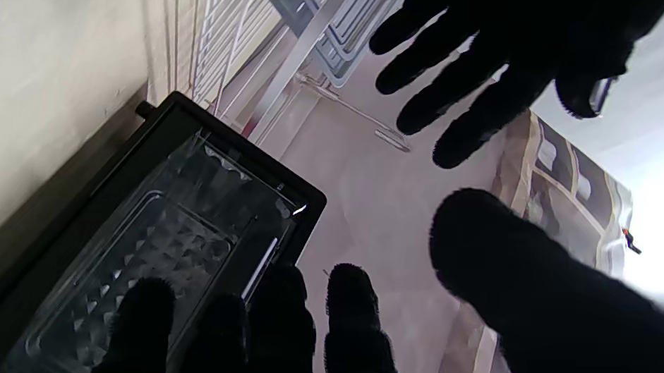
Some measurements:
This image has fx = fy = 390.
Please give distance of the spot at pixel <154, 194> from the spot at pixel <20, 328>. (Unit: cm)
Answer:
12.7
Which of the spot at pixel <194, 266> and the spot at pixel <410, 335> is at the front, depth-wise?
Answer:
spot at pixel <194, 266>
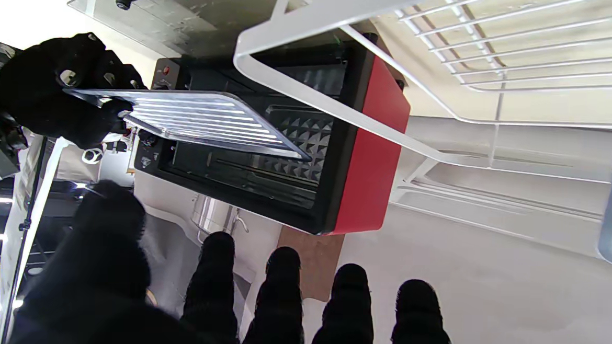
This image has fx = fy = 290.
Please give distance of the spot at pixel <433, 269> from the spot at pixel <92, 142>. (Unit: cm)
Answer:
52.4
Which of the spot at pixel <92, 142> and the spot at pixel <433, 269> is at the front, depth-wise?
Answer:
spot at pixel <92, 142>
